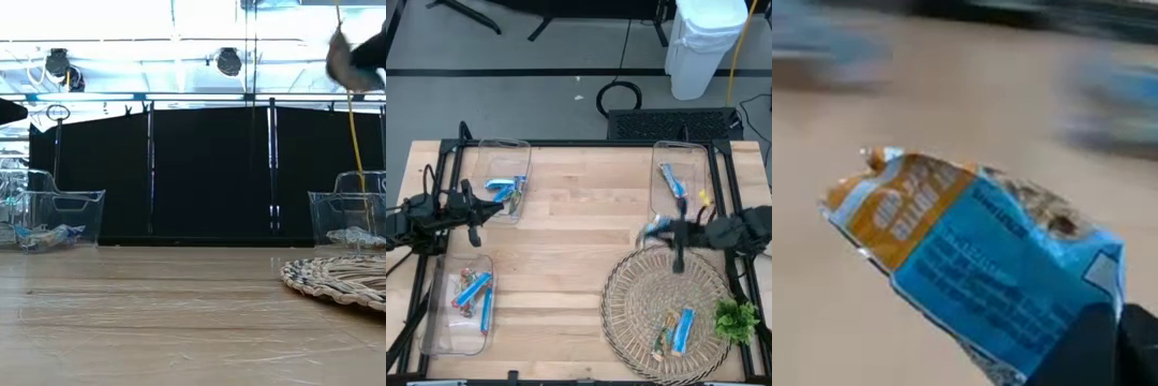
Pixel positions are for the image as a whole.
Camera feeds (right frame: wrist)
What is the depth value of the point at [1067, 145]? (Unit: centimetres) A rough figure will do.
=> 53 centimetres
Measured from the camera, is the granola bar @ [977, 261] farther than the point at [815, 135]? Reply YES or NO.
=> NO
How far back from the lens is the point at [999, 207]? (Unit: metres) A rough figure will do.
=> 0.11 metres
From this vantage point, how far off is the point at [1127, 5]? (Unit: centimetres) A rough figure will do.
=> 72 centimetres
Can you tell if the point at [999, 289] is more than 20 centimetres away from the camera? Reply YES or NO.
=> NO
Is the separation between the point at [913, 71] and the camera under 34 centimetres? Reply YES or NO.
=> NO
